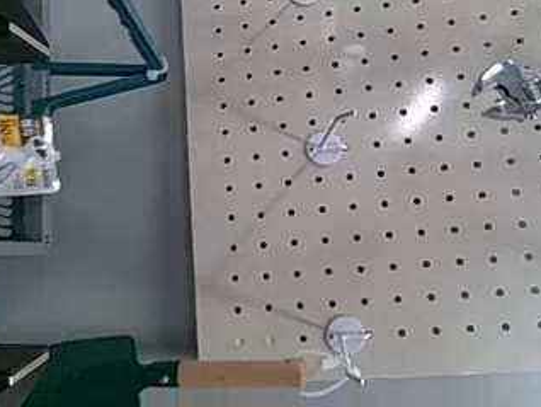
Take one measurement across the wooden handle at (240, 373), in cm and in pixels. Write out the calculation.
Actual size ≈ 8.8 cm
Edge pixels: (177, 373), (305, 373)
Apparent size = 305 - 177 = 128 px
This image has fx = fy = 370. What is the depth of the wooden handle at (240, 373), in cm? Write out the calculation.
Depth = focal length × actual size / apparent size = 370 × 8.8 / 128 = 25.4 cm
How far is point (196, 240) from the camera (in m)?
0.36
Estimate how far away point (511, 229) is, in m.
0.32
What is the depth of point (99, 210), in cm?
41.7
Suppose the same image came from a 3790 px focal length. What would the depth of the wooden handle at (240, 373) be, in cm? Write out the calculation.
Depth = focal length × actual size / apparent size = 3790 × 8.8 / 128 = 260.6 cm
